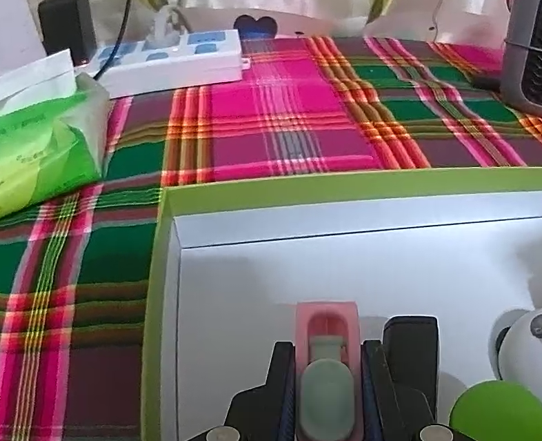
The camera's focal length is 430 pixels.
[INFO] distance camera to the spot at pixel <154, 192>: 0.23 m.
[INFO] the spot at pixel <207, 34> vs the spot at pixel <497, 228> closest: The spot at pixel <497, 228>.
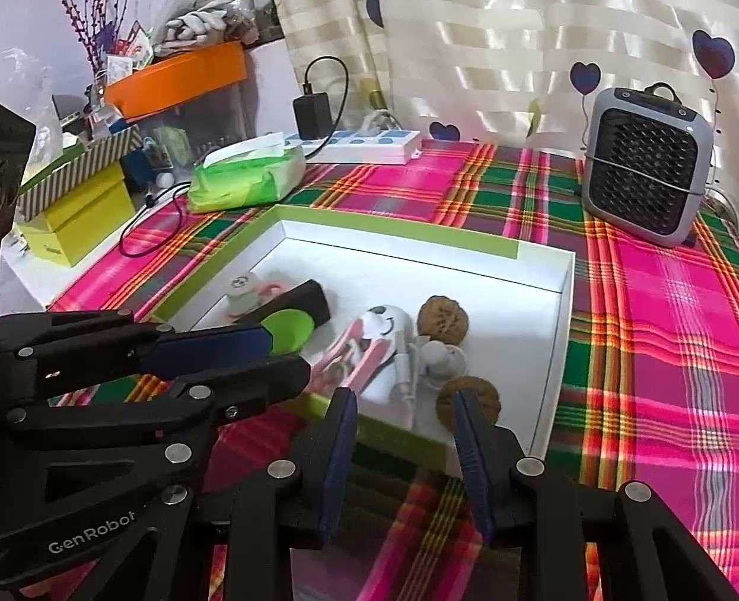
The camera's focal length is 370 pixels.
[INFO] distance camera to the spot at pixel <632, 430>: 0.15 m.
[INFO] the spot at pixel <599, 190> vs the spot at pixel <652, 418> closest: The spot at pixel <652, 418>.
